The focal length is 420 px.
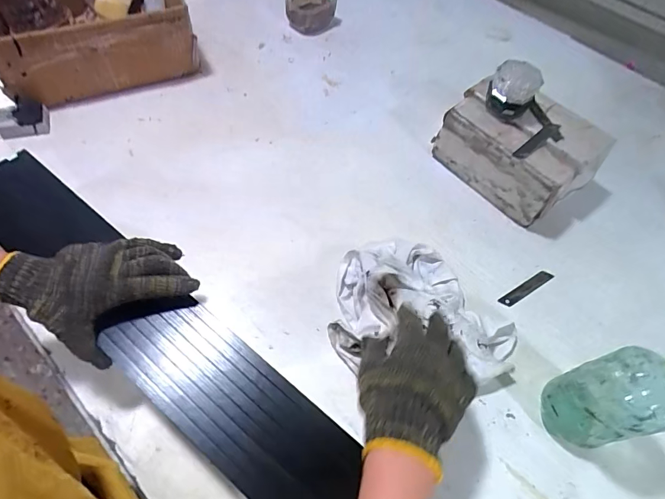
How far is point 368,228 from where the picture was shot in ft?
2.087

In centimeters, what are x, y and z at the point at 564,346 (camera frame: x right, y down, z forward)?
(30.8, 13.0, 55.3)

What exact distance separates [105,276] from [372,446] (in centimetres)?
30.1

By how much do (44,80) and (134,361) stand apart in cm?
56.4

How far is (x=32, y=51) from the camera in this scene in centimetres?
63.1

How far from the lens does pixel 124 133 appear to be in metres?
0.695

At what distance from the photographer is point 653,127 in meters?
0.799

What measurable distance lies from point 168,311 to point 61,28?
0.520m

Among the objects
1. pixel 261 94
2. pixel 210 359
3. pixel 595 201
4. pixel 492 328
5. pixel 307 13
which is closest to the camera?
pixel 210 359

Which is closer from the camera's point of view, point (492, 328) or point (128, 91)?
point (492, 328)

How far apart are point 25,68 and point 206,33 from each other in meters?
0.385

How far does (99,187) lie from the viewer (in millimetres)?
651

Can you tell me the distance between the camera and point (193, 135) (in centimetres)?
73.4

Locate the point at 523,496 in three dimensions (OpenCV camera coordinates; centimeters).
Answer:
(21.5, 27.7, 46.6)

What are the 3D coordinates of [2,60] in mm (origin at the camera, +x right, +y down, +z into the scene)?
(-504, -290, 635)

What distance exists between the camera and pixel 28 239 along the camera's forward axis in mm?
500

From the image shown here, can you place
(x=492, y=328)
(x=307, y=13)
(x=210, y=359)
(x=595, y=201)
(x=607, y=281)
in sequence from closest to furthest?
(x=210, y=359) → (x=492, y=328) → (x=607, y=281) → (x=595, y=201) → (x=307, y=13)

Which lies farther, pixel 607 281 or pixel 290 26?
pixel 290 26

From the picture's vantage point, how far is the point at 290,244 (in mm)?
630

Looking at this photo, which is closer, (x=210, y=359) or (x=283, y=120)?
(x=210, y=359)

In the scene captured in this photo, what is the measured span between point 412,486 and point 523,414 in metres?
0.285

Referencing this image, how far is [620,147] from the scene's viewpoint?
76.6cm

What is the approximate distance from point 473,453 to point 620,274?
357mm
